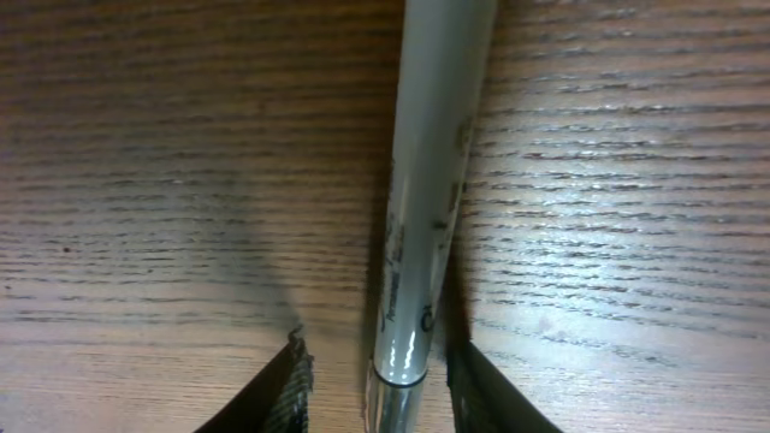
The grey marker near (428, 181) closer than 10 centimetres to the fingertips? yes
